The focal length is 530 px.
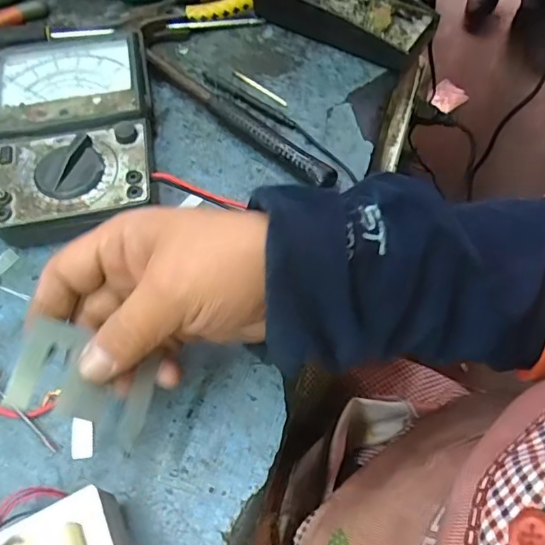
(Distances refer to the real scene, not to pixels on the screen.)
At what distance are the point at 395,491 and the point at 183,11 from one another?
0.442m

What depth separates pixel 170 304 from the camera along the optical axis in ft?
0.801

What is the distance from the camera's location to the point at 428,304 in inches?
11.16

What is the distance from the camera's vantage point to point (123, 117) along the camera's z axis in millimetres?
385

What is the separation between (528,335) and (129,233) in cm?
24.5

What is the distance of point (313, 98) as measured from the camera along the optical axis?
457 mm

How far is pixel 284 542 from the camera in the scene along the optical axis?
1.327 ft

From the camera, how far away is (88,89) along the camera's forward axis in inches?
16.03

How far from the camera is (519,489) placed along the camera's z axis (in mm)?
186

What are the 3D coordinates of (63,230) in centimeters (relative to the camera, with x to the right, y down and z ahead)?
(-14.3, -2.9, 36.2)

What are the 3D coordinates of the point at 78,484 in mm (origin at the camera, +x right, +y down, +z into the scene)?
(-112, 122, 305)

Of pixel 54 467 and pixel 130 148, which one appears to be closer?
pixel 54 467

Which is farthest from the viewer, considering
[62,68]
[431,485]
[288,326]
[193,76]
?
[193,76]

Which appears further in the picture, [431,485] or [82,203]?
[82,203]

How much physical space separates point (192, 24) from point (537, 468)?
46.7 centimetres

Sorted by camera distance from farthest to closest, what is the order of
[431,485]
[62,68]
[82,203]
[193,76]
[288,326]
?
[193,76] → [62,68] → [82,203] → [431,485] → [288,326]

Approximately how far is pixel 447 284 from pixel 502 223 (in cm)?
7.1

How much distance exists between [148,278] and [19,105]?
24.2cm

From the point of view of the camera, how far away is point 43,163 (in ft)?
1.216

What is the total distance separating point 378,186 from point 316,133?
161 mm

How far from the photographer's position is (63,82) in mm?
408

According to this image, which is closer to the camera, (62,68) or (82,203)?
(82,203)

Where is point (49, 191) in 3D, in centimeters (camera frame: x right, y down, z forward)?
(-15.0, -5.5, 35.7)
